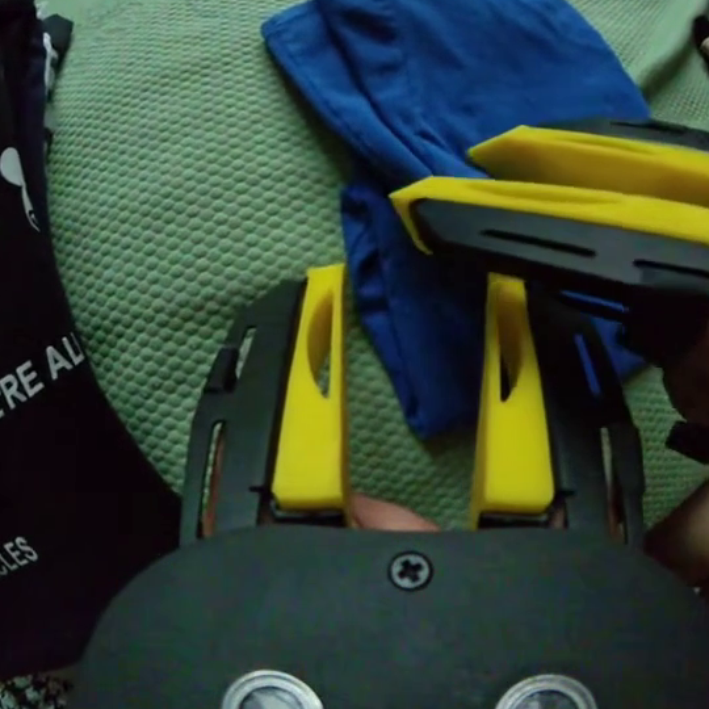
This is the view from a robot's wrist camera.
Find the depth of the blue short sleeve near x=465, y=59. (Unit: millimetres) Just the number. -> 202
What is the depth value of the green bed near x=215, y=20 (millimetres)? Just the number. -> 224
In this photo, does pixel x=525, y=72 lie less than 160 millimetres from the point the shot was taken from? -> No
What's the distance from my viewpoint to pixel x=687, y=49 (millimetres)? Just the number. -> 231
How far into the scene is pixel x=590, y=75, counting from the camera (millimetres)? Just the number. -> 213
